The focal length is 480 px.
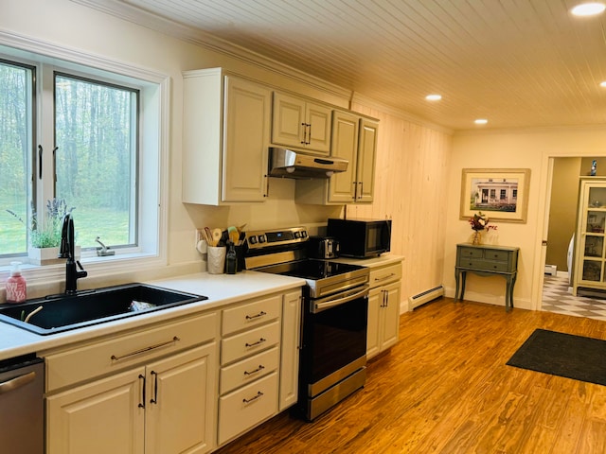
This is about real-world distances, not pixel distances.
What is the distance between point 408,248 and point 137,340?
4198 millimetres

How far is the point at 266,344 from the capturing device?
9.00 ft

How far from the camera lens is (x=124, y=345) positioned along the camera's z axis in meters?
1.97

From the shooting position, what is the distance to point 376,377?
3740mm

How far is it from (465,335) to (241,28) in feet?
12.3

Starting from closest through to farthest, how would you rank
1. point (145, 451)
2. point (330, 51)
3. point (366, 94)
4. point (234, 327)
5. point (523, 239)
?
point (145, 451) → point (234, 327) → point (330, 51) → point (366, 94) → point (523, 239)

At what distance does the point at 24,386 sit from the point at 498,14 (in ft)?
8.84

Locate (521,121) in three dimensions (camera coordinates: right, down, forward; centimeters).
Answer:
(260, -126, 571)

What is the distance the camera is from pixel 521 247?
626 cm

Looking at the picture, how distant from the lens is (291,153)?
10.1 ft

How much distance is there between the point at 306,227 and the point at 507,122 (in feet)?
10.8

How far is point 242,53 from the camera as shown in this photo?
3205mm

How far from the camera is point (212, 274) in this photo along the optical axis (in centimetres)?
304

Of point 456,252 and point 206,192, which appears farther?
point 456,252

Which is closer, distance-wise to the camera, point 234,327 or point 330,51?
point 234,327

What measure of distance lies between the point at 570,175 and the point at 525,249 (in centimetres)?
293

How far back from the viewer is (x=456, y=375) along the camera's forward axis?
3.88 m

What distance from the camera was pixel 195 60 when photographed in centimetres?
295

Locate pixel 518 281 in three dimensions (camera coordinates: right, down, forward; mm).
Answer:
(2832, 716, 6305)

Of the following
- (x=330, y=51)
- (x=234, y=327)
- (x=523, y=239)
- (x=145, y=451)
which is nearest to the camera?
(x=145, y=451)

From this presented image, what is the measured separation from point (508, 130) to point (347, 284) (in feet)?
13.8

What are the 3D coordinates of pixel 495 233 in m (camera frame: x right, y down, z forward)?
(2.58, 0.08, 6.42)

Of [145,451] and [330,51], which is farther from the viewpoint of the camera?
[330,51]
